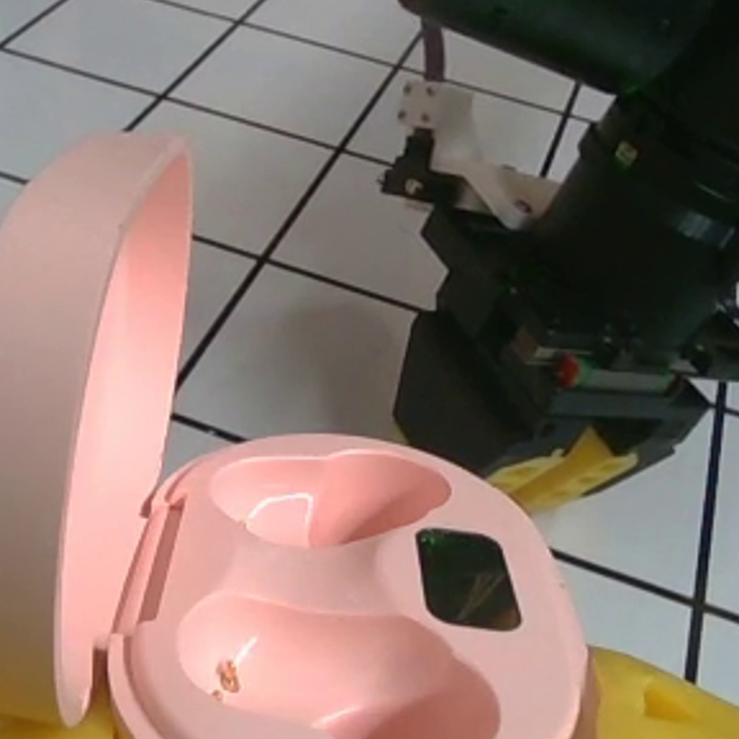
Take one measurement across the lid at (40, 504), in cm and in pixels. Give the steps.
True span: about 4.3 cm
Edges: (3, 711), (107, 135)
Span in the image = sqrt((107 - 3)^2 + (711 - 135)^2) = 585 px
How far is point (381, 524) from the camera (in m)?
0.110
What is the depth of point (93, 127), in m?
0.505
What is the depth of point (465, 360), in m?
0.308
